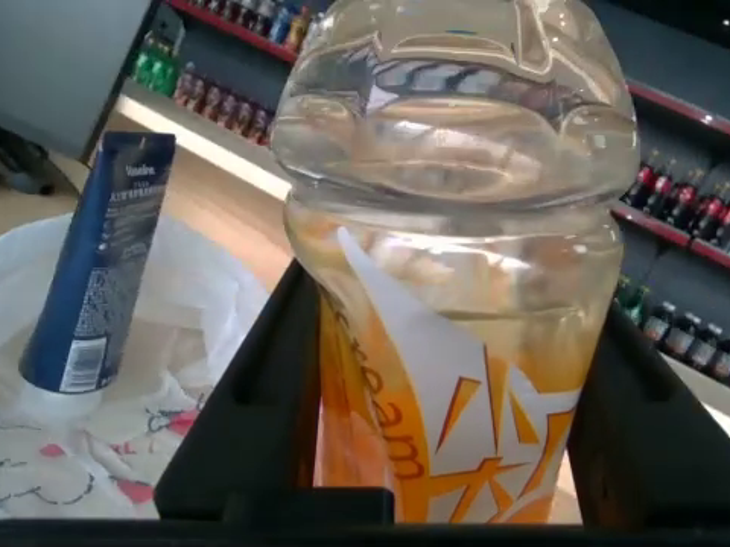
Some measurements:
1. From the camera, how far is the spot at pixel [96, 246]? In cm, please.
It's 29.6 cm away.
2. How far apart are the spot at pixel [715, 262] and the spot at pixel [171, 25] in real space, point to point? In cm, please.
Roughly 205.0 cm.
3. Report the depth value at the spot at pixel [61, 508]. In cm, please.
Around 28.9 cm.
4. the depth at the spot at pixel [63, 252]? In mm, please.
It's about 301 mm away.
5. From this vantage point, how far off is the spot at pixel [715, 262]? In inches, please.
I'd estimate 64.5 in.
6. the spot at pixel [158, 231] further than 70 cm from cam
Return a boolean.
False
